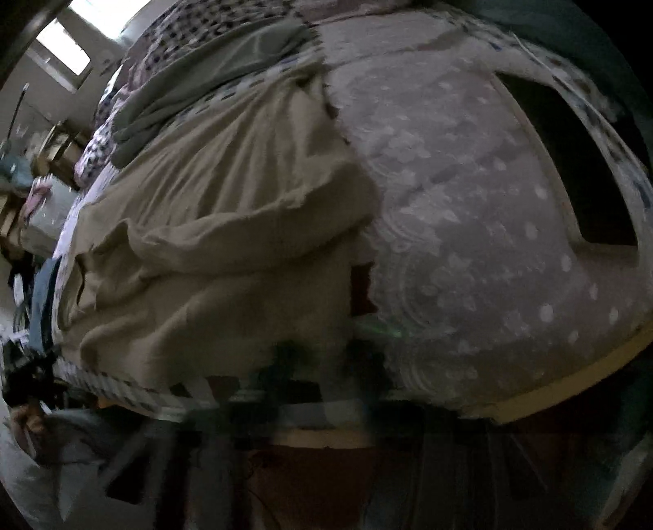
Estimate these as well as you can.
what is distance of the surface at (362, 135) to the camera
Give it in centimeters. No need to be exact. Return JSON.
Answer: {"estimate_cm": 14}
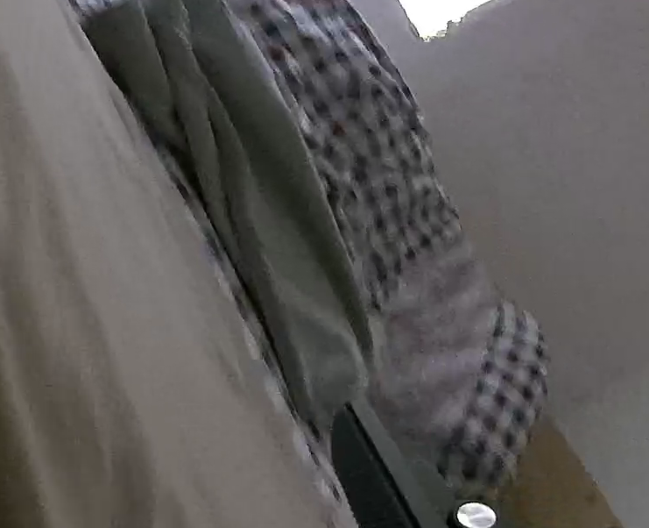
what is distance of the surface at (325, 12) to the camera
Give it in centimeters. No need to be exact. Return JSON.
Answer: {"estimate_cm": 97}
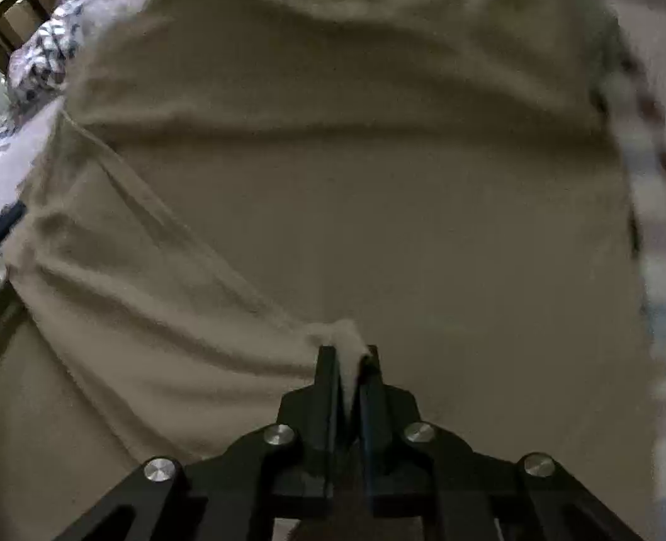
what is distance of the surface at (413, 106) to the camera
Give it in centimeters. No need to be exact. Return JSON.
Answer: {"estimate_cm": 19}
